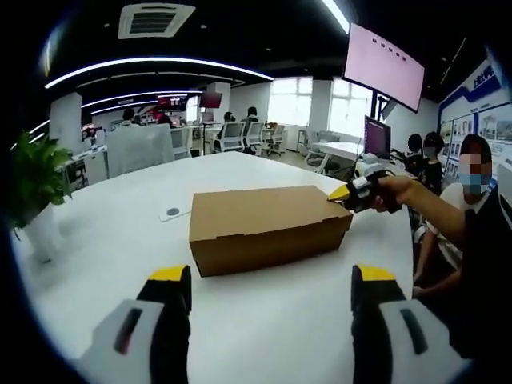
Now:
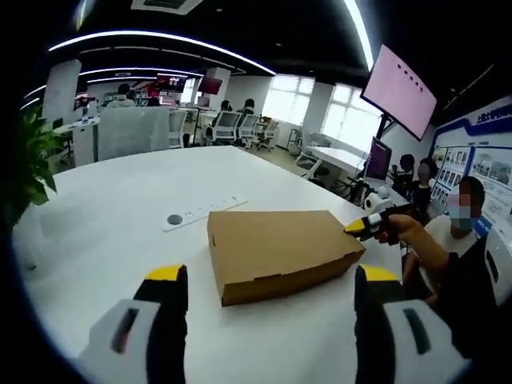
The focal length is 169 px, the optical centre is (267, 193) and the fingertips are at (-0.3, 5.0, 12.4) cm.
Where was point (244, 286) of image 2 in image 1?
[210, 247]
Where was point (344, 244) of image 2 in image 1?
[328, 211]
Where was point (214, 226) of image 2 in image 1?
[195, 203]
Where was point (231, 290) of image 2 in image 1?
[200, 250]
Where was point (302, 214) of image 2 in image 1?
[283, 189]
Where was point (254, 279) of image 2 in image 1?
[216, 238]
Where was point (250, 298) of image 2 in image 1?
[229, 268]
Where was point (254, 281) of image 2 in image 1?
[217, 240]
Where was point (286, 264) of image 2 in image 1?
[257, 227]
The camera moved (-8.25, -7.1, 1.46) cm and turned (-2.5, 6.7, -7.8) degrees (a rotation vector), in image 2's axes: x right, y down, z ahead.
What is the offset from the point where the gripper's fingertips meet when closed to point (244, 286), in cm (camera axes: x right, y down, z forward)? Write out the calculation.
In image 1: (210, 247)
Lens distortion: significant, but it mostly cancels in the depth
Without the rotation = (210, 247) rotated by (2.5, -6.7, 7.8) degrees = (181, 232)
Parallax in x = 181 - 244 = -63 px
Pixels from centre = 181 - 267 = -86 px
Depth = (focal length * move right - pixels from centre * move ahead) / parallax = (169 * (-8.25) - (-86) * 1.46) / (-63) = (-1394.25 - (-125.56)) / (-63) = -1268.69 / (-63) = 20.1 cm
Right of the camera: about -3.1 cm
Down from the camera: about 12.5 cm
From the fingertips = (right, down, depth) - fingertips = (-3.1, 12.5, 20.1) - (-0.3, 5.0, 12.4) = (-2.8, 7.5, 7.7) cm
Between the fingers? no
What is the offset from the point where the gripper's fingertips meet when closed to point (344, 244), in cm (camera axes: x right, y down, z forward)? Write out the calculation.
In image 1: (328, 211)
Lens distortion: too large to triangulate
Depth: about 31.0 cm
Right of the camera: about 15.7 cm
Down from the camera: about 10.3 cm
From the fingertips = (right, down, depth) - fingertips = (15.7, 10.3, 31.0) - (-0.3, 5.0, 12.4) = (16.0, 5.3, 18.6) cm
Between the fingers? no
